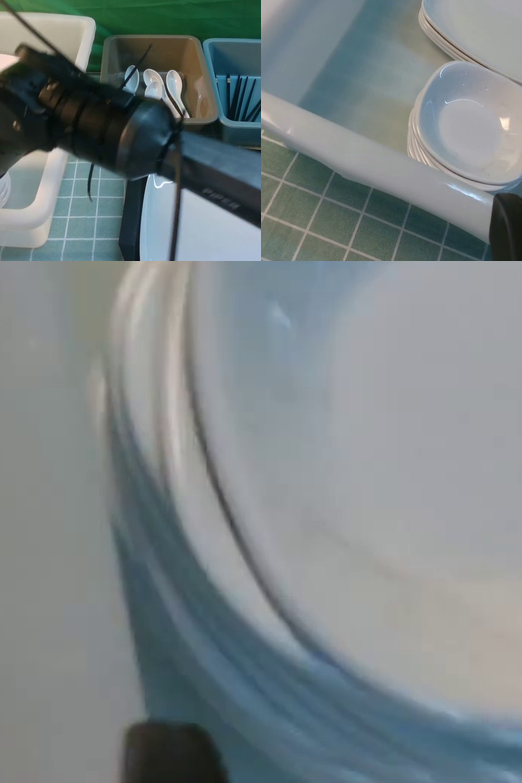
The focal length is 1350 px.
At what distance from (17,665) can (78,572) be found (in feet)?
0.042

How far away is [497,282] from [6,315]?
13.1 cm

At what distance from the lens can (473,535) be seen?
253mm

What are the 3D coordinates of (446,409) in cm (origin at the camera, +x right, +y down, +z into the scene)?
(3.3, -2.1, 25.8)

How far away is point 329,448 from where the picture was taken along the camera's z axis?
0.819 ft

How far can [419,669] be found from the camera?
22.5cm

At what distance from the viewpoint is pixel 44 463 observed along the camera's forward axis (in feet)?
0.511

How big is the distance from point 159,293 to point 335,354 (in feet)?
0.130

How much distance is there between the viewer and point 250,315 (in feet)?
0.787

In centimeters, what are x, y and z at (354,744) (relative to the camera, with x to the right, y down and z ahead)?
(1.5, 3.7, 23.2)

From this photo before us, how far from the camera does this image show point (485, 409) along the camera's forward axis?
260mm

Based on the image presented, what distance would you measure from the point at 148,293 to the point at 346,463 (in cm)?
4.8

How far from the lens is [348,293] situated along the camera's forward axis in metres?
0.256

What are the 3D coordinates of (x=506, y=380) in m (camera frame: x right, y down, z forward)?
(0.044, -0.026, 0.262)

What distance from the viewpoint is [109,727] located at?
15.2 cm

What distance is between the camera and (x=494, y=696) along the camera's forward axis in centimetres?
22.7

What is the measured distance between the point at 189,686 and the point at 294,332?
7.5 centimetres
